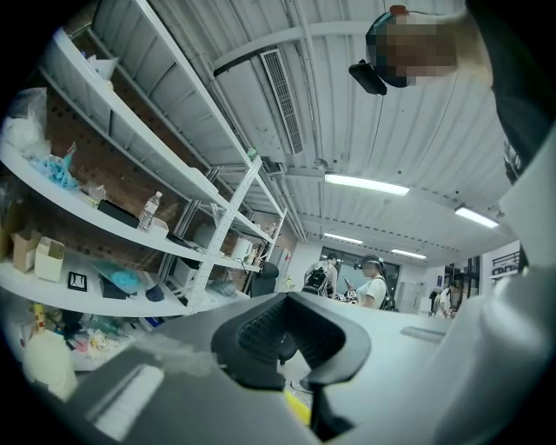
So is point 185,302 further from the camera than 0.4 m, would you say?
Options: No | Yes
Yes
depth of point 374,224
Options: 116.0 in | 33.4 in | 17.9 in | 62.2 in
116.0 in
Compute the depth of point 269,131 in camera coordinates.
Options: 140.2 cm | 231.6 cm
140.2 cm
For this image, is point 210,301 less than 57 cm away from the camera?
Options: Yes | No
No
